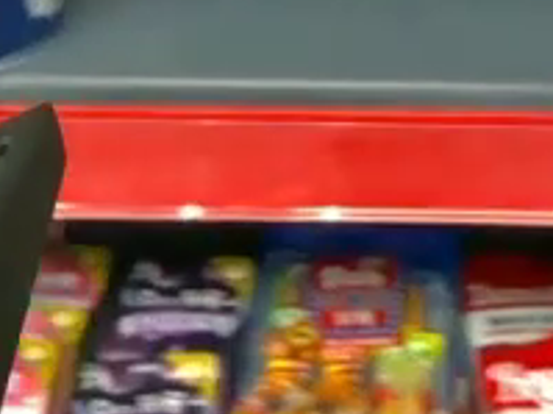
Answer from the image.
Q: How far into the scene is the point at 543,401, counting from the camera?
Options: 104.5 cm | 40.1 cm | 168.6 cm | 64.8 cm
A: 64.8 cm
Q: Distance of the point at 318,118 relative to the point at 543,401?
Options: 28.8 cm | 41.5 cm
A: 41.5 cm
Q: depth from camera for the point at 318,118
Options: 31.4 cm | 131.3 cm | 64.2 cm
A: 31.4 cm
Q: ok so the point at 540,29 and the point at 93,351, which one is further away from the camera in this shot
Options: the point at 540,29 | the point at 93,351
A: the point at 93,351
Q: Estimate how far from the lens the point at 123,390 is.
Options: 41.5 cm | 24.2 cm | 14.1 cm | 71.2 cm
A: 71.2 cm
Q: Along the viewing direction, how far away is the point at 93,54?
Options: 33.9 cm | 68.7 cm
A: 33.9 cm
